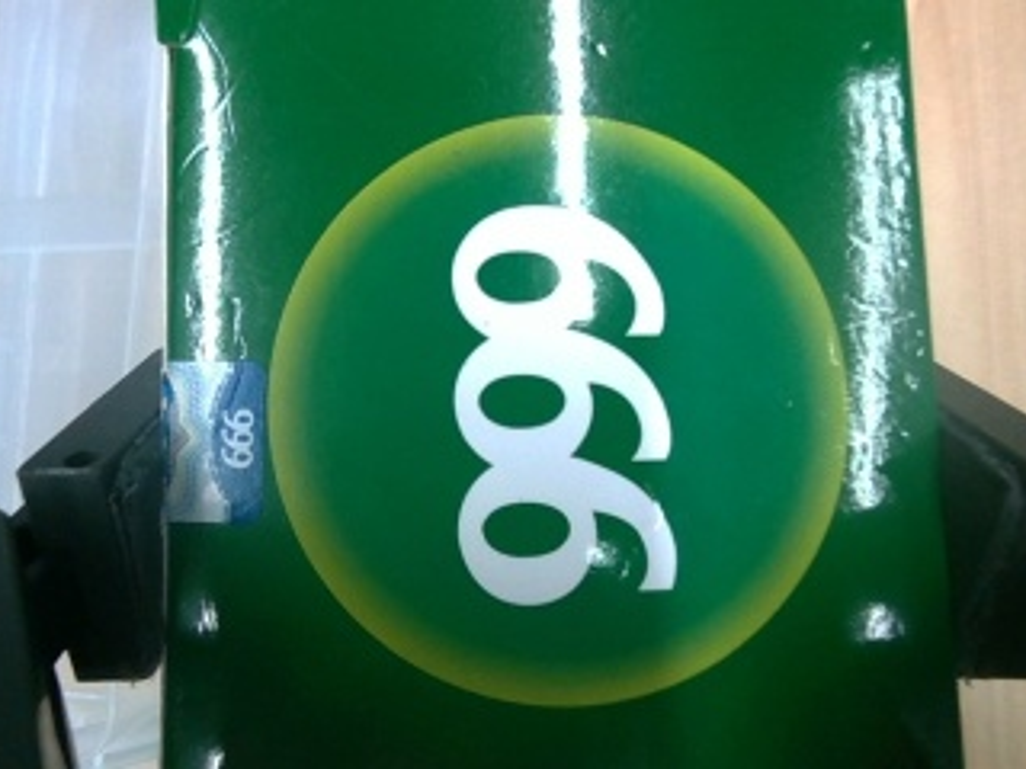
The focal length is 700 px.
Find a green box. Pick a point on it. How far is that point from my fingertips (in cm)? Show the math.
Where the fingertips would meet: pixel (540, 397), depth ≈ 11.2 cm
Green box: pixel (556, 517), depth ≈ 7.3 cm
Forward = object depth - fingertip depth = 7.3 - 11.2 = -3.9 cm
Right of the fingertips ≈ -0.2 cm
Down from the fingertips ≈ 1.2 cm
Total distance = sqrt(forward^2 + right^2 + down^2) = sqrt((-3.9)^2 + (-0.2)^2 + 1.2^2) = 4.1 cm
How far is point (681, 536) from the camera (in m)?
0.073
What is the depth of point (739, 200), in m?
0.075
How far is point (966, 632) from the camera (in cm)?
7.3
